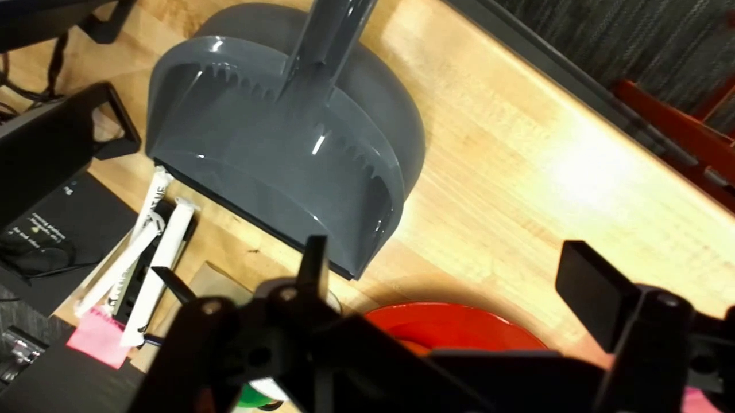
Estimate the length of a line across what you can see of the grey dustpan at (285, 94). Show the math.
Physical size ≈ 17.6 cm
Endpoints: (189, 38), (419, 174)
Apparent size = √((419 - 189)² + (174 - 38)²) = 267 px
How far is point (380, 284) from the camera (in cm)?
42.9
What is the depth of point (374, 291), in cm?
43.5
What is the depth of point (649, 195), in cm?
33.0
